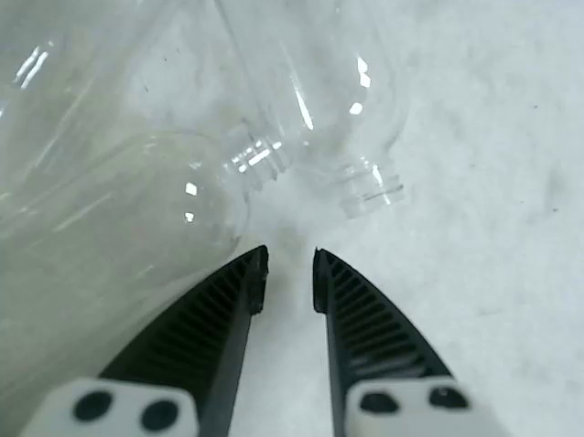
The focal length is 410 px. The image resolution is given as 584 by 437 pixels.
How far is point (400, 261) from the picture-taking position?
0.476 feet

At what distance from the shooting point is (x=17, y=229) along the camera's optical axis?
0.132m

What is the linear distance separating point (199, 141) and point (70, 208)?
0.153 ft

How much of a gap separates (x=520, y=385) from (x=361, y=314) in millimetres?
84

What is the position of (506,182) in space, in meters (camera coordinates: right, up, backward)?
(0.076, 0.013, -0.149)

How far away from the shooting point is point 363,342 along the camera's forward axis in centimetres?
9.5

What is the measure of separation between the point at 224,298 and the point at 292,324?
0.040 m

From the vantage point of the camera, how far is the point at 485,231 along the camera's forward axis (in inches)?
5.83

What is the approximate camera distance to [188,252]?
13.7 cm

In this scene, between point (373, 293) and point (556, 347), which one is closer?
point (373, 293)

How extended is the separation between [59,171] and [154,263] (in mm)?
43

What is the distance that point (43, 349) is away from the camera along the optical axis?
0.433ft

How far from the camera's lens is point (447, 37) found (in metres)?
0.149

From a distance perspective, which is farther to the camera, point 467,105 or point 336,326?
point 467,105

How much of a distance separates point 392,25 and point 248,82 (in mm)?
55

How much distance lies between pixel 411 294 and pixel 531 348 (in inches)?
1.87

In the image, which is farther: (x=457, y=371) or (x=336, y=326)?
(x=457, y=371)

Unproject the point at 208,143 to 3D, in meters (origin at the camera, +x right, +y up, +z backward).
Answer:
(-0.028, 0.025, -0.139)

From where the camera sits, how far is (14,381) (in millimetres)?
131

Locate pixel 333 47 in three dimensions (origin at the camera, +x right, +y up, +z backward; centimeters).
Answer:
(1.4, 6.0, -14.5)

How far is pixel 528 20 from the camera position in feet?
0.499
